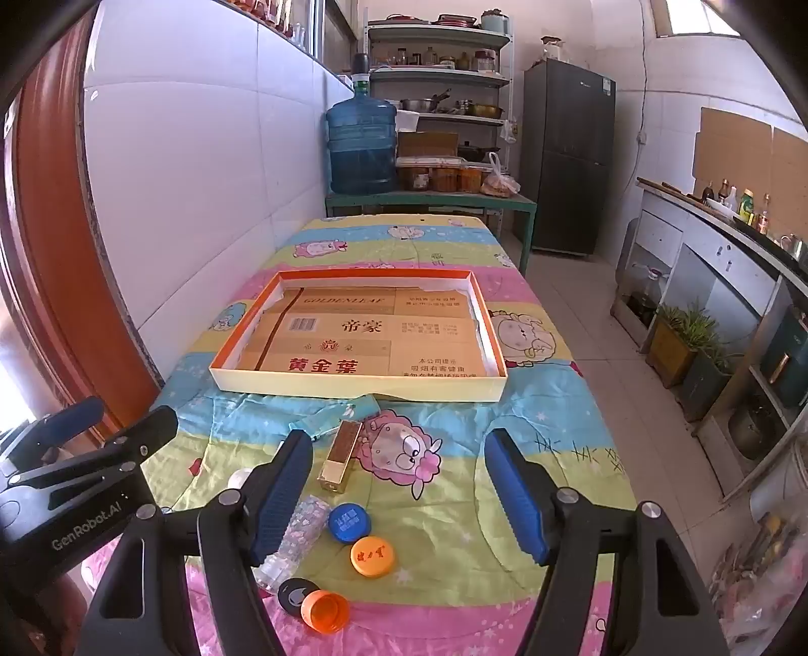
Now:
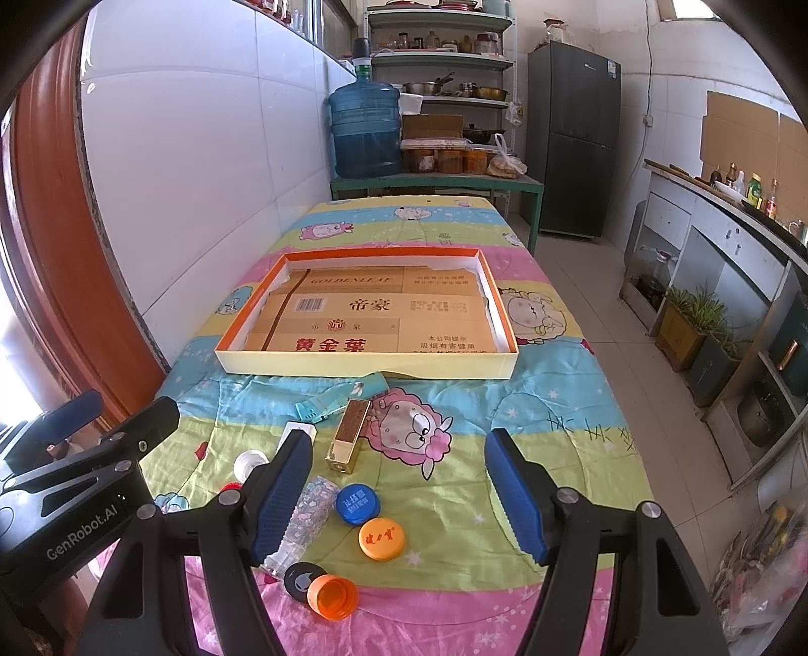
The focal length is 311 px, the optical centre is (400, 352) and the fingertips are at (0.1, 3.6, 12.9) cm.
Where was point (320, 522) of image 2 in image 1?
[313, 540]
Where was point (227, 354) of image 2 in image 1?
[221, 372]
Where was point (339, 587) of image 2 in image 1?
[332, 603]
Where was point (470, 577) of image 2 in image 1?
[459, 593]
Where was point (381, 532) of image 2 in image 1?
[371, 550]
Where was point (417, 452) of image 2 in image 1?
[407, 473]
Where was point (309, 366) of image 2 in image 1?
[302, 386]
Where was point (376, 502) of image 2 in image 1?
[367, 521]
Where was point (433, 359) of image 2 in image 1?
[423, 382]
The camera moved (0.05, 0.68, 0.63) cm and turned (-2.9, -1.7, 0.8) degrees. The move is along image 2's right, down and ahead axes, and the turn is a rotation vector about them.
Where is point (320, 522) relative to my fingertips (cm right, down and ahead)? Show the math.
Match in image 1: (313, 540)
Lens distortion: too large to triangulate
Depth ≈ 18.6 cm
Right of the camera ≈ -5.5 cm
Down from the camera ≈ 11.7 cm
Offset = (right, down, depth) − fingertips = (-5.5, 11.7, 18.6) − (0.1, 3.6, 12.9) = (-5.6, 8.1, 5.7) cm
Between the fingers? no
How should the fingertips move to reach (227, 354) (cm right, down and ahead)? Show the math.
Match in image 1: (221, 372)
Lens distortion: too large to triangulate
Depth ≈ 28.4 cm
Right of the camera ≈ -17.8 cm
Down from the camera ≈ 0.3 cm
Offset = (right, down, depth) − fingertips = (-17.8, 0.3, 28.4) − (0.1, 3.6, 12.9) = (-17.9, -3.3, 15.5) cm
Between the fingers? no
